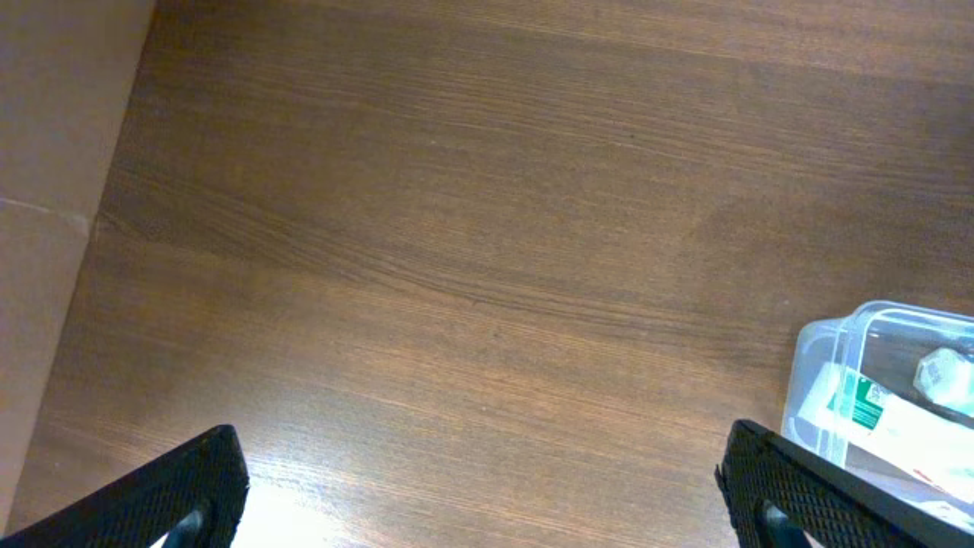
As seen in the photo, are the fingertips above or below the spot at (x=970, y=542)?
above

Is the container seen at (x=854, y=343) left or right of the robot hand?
right

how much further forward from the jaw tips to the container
about 208 mm

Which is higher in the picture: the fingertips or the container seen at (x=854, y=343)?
the container seen at (x=854, y=343)

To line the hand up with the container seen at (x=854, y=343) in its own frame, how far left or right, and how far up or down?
right: 248 mm and down: 115 mm

